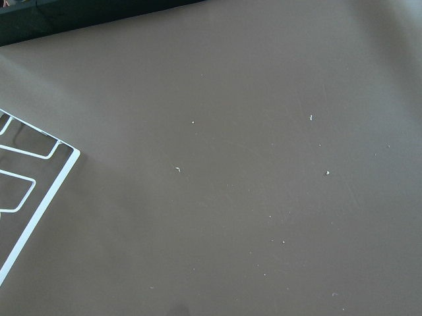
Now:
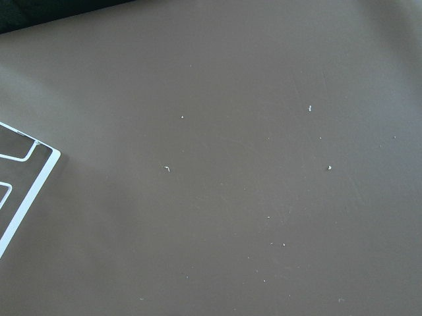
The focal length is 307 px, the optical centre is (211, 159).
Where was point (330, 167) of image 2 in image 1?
[328, 172]
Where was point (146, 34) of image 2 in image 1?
[161, 44]
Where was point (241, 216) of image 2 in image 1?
[245, 215]
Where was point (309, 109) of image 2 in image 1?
[310, 118]
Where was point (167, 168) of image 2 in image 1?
[178, 169]
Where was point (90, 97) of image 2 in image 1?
[108, 101]
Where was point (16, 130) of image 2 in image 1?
[40, 130]
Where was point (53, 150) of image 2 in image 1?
[74, 149]
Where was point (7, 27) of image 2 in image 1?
[32, 35]
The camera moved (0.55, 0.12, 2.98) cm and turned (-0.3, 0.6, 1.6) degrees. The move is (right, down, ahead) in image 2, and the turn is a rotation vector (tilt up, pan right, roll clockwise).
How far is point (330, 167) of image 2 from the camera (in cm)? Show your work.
In image 1: (328, 172)
Lens distortion: small
Corrected for the turn = (328, 172) rotated by (0.3, -0.6, -1.6) degrees = (325, 167)
Shift in x = 325 - 330 = -5 px, too small to triangulate
Estimated depth ≈ 33.1 cm
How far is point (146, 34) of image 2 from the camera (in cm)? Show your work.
In image 1: (161, 44)
Lens distortion: small
Corrected for the turn = (161, 44) rotated by (0.3, -0.6, -1.6) degrees = (154, 43)
Shift in y = 43 - 34 = 9 px, too small to triangulate
Estimated depth ≈ 38.6 cm
